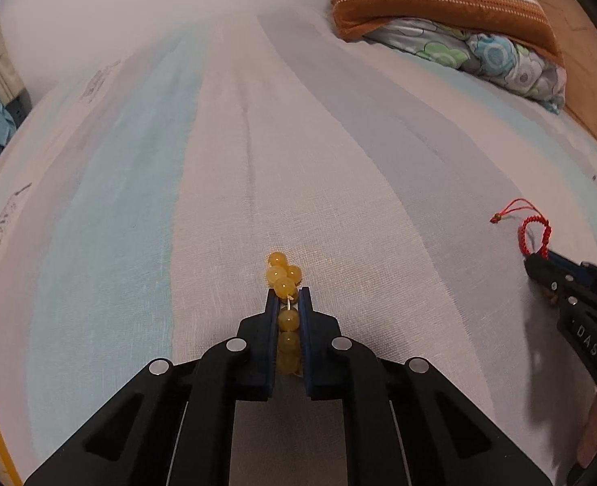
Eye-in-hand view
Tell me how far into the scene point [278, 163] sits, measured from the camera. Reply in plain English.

Maybe 7.1 in.

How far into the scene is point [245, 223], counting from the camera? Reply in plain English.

Point [245, 223] sits about 5.8 in away.

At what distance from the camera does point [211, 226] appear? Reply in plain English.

I'd estimate 5.8 in.

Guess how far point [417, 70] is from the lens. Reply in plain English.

About 14.2 in from the camera.

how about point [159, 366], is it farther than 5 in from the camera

No

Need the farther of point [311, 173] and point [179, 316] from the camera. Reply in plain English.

Point [311, 173] sits farther back.

